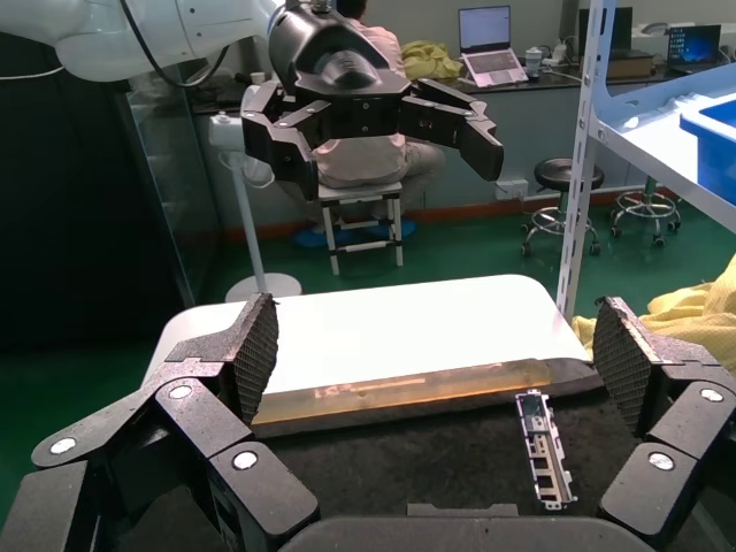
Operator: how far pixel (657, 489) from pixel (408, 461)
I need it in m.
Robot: 0.450 meters.
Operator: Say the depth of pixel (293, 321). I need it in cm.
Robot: 73.9 centimeters.
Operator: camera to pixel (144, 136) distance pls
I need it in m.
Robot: 1.694 meters.
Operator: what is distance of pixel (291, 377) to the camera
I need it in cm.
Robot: 63.3 centimeters.
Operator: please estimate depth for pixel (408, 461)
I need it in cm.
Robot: 49.4 centimeters.
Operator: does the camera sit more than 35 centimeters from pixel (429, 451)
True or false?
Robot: True.
